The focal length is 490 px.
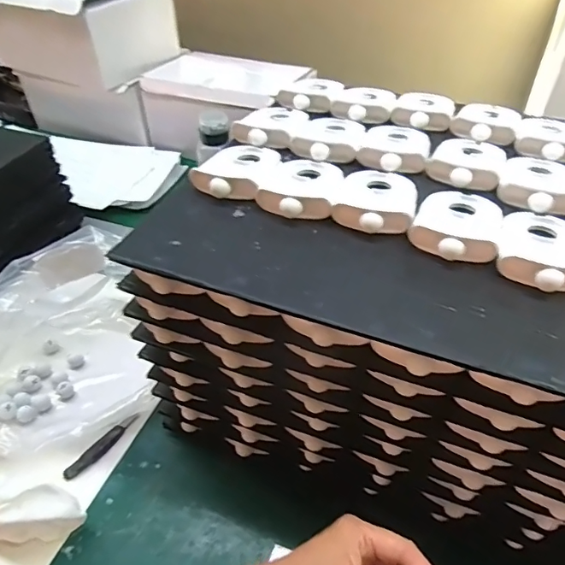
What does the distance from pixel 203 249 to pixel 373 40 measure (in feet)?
6.005

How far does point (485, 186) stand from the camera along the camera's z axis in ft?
1.279

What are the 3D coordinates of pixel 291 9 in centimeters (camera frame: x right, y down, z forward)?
(3.7, -102.1, 191.9)

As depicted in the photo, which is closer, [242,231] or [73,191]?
[242,231]

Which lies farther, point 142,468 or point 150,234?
point 142,468

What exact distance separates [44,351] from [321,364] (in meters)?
0.372

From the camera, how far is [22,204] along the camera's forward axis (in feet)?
2.155

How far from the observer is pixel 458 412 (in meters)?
0.304

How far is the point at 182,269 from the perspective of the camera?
32.7cm

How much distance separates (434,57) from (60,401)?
1729 millimetres

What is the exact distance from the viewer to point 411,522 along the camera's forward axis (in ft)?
1.313

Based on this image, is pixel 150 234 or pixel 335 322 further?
pixel 150 234

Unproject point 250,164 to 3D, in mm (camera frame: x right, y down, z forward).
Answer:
(-26, -97, 411)

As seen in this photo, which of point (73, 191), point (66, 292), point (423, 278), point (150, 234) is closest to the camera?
point (423, 278)

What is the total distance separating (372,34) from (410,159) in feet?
5.577

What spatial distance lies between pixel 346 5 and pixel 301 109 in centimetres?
159.8

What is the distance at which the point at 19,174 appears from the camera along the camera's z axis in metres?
0.639

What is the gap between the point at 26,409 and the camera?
18.80 inches

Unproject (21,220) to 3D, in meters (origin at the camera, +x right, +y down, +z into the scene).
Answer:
(-0.348, -0.081, 0.661)

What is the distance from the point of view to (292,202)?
359 millimetres

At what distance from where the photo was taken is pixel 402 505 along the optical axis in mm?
405

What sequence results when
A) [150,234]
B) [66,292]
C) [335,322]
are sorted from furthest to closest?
[66,292]
[150,234]
[335,322]

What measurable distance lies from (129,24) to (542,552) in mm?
866
